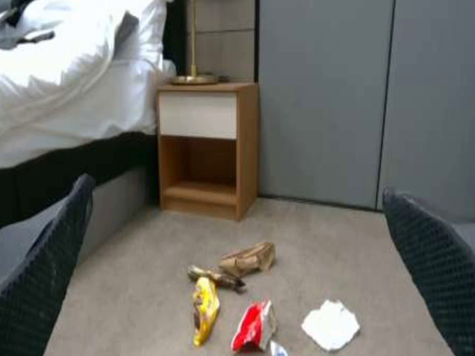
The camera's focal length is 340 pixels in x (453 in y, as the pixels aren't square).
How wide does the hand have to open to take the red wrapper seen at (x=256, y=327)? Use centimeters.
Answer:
8.2 cm
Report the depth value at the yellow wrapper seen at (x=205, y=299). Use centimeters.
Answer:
93.3 cm
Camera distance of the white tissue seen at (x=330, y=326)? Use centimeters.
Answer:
85.3 cm
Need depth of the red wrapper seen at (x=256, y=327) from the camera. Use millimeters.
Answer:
788 mm
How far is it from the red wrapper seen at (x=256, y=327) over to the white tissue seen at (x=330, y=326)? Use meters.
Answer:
0.206 m
